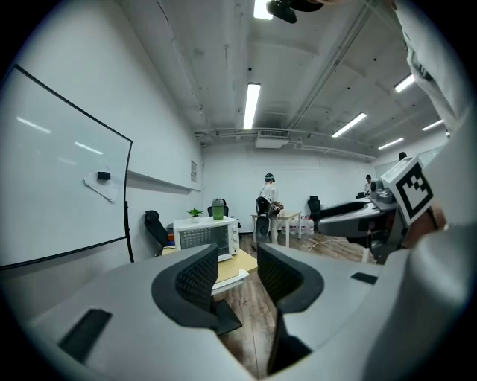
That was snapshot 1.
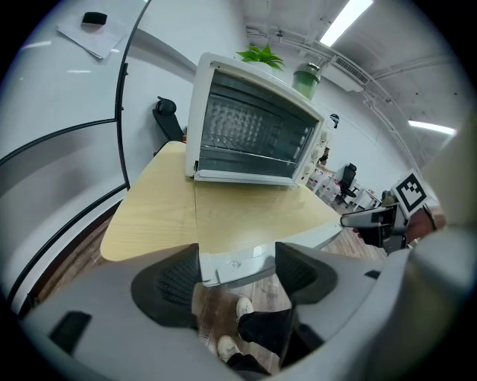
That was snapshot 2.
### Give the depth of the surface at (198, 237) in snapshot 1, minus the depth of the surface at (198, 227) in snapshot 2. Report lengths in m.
0.68

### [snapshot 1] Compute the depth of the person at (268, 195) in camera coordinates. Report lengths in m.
2.14

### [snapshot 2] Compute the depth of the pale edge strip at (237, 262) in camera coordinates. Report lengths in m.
0.09

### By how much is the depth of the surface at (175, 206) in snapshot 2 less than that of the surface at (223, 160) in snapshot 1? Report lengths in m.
3.64

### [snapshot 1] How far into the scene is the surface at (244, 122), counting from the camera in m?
2.34

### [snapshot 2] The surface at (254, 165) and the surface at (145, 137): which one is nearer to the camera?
surface at (254, 165)

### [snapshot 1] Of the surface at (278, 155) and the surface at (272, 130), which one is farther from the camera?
surface at (278, 155)

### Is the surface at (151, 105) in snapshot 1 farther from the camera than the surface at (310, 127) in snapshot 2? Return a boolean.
True

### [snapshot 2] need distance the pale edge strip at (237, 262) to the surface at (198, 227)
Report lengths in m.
0.10

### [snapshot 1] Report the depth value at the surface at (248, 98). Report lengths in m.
1.63

